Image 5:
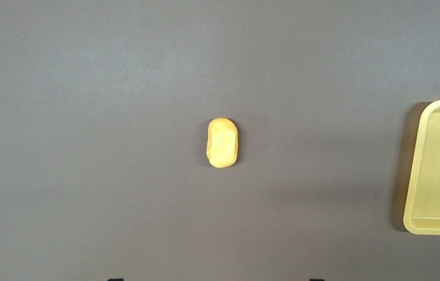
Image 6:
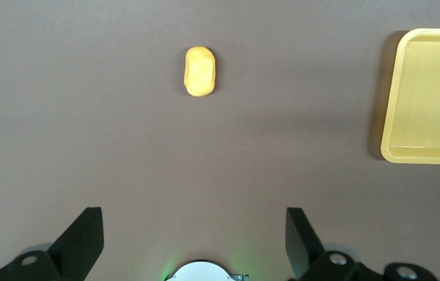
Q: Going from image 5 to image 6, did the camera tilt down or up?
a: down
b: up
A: a
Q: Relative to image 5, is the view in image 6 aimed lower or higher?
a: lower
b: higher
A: a
